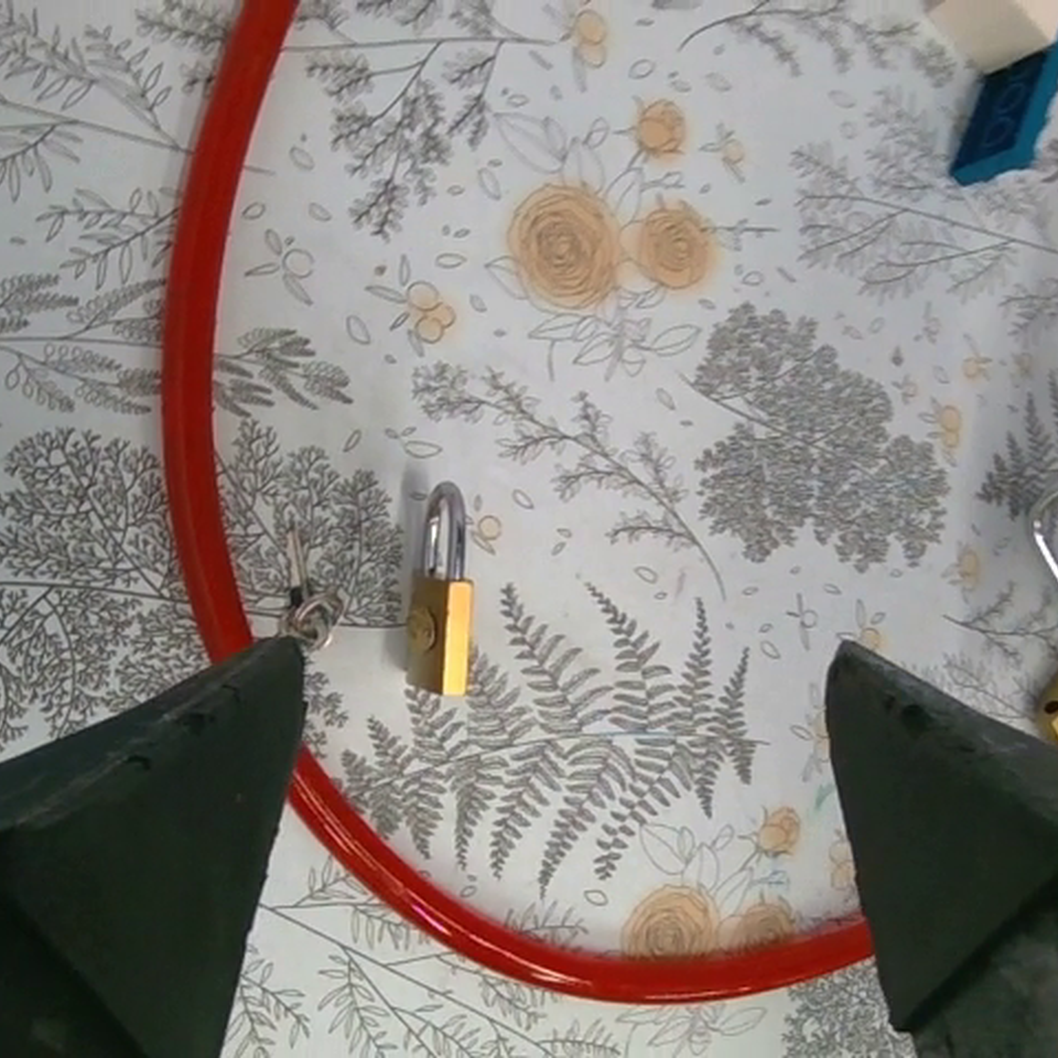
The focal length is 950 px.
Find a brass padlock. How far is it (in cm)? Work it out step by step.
Pixel: (439, 589)
Endpoints: (434, 690), (448, 484)
Span in pixels = sqrt((448 - 434)^2 + (690 - 484)^2) = 206 px
True span: about 6.0 cm
Depth = focal length * true span / span in pixels = 950 * 6.0 / 206 = 27.7 cm
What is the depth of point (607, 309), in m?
0.310
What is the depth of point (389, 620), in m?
0.281
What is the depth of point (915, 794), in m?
0.109
